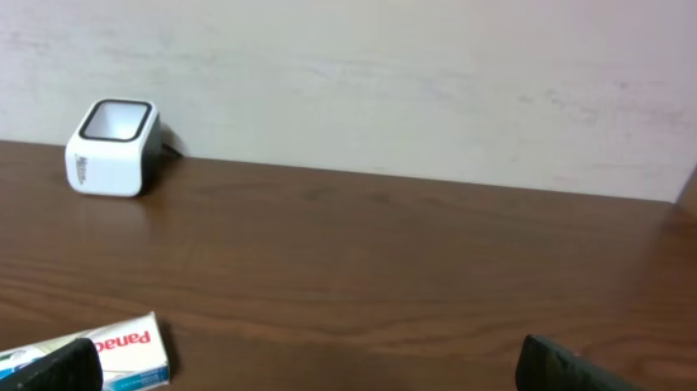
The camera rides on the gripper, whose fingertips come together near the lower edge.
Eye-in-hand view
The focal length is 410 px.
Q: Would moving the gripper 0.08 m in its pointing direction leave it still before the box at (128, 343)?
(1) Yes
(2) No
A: 1
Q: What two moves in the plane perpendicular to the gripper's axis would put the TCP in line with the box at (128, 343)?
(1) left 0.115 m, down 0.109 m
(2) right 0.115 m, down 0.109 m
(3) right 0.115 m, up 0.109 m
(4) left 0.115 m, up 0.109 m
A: 1
